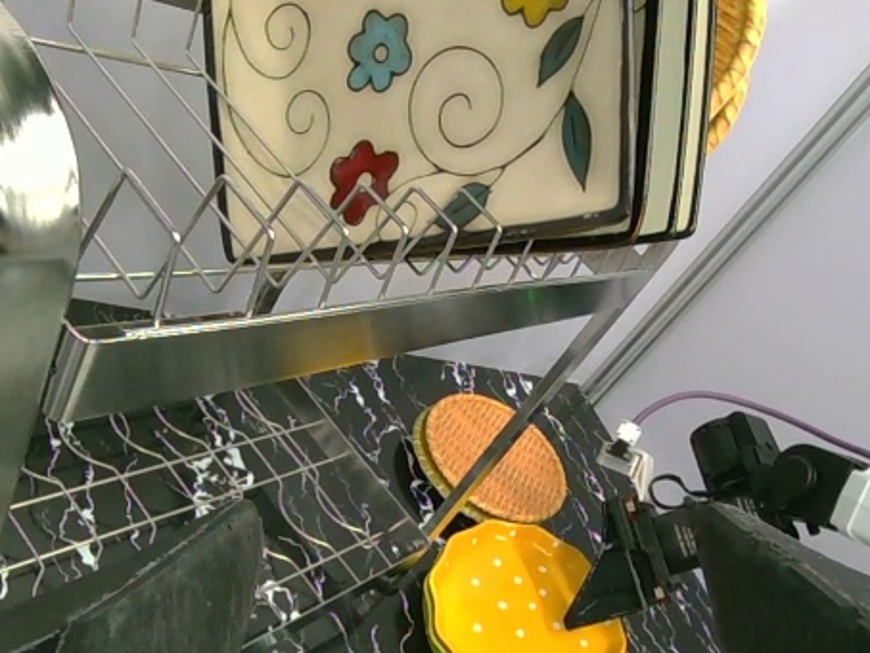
Q: A hand reaching in from which edge of the photo is more likely to knock the dish rack seen at (x=46, y=146), left or right?
A: left
Q: To get rid of the part of the dish rack seen at (x=46, y=146) with a single half-width crop, which side should I cut away, right or left?
A: left
